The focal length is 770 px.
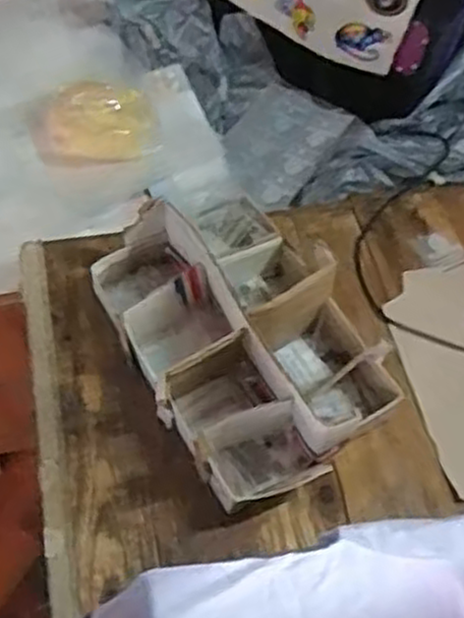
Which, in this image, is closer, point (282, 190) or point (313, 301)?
point (313, 301)

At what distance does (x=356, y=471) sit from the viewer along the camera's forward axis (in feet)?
2.621

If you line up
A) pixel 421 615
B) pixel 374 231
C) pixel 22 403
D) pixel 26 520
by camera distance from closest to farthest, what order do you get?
pixel 421 615, pixel 374 231, pixel 22 403, pixel 26 520

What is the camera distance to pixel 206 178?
105.1cm

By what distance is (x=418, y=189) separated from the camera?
0.987 m

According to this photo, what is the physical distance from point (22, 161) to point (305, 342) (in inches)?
18.26

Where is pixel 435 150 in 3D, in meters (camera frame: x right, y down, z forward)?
(0.264, -0.207, 1.013)

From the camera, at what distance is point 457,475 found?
875 mm

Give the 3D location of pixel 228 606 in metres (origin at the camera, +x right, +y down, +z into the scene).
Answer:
(-0.004, 0.222, 0.599)

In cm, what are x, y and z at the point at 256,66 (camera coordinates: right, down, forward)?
(3.7, -35.9, 111.8)

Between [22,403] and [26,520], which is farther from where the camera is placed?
[26,520]

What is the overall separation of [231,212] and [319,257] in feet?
0.488

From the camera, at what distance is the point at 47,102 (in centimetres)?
103.9

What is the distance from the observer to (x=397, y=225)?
3.126 feet

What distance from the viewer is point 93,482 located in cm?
77.1

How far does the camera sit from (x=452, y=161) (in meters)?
0.999

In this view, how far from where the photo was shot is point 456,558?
0.633 meters

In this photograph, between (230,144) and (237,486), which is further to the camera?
(230,144)

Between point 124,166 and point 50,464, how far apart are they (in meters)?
0.430

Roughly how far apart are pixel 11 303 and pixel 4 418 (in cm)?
38.5

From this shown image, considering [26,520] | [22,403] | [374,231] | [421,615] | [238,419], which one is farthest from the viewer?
[26,520]

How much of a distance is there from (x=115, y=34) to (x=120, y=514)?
2.350 ft

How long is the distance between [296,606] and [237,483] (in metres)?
0.190
